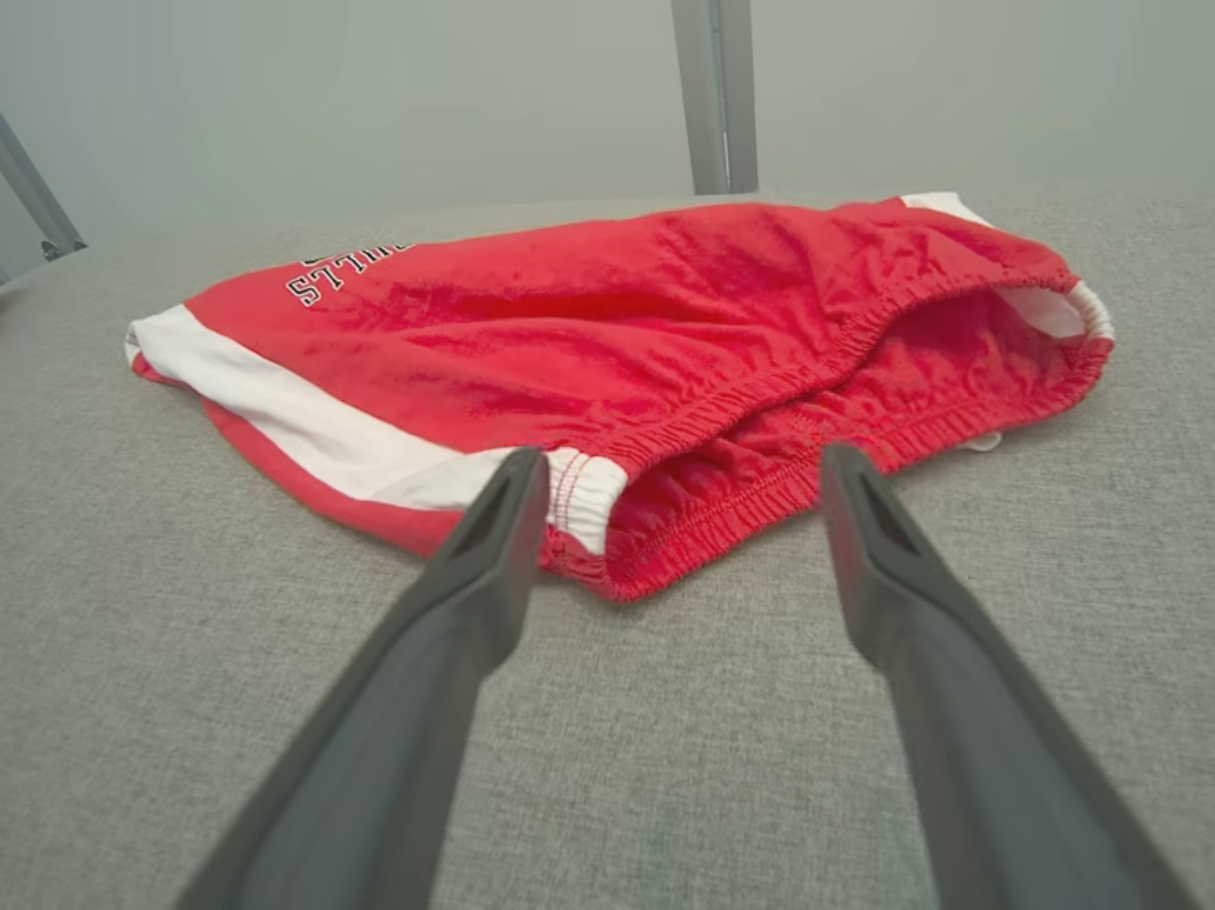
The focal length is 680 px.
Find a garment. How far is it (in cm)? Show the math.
Position in the image: (687, 342)
Endpoints: (243, 454), (1110, 350)
Apparent size = sqrt((1110 - 243)^2 + (454 - 350)^2) = 873 px
Real size: about 31.2 cm
Depth = focal length * real size / apparent size = 680 * 31.2 / 873 = 24.3 cm
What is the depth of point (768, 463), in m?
0.214
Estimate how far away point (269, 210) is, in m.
0.902
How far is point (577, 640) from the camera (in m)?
0.188
